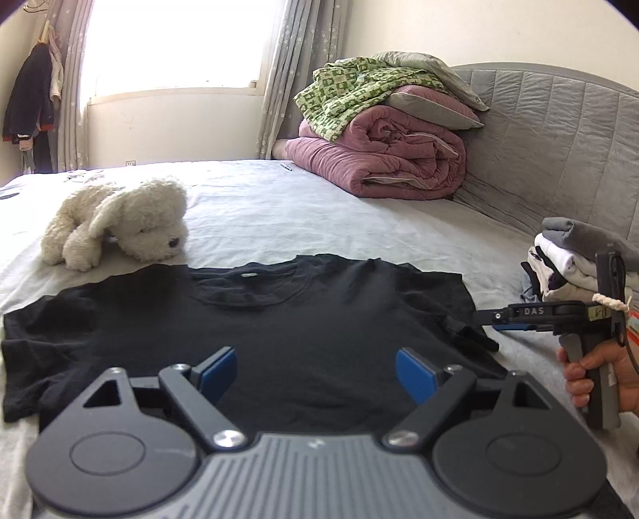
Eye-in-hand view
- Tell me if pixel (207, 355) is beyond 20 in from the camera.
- no
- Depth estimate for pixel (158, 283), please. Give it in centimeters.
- 31.9 cm
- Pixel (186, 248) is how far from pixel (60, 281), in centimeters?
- 20.4 cm
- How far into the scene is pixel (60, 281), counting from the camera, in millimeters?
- 291 mm
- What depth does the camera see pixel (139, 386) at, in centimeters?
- 8.1 cm
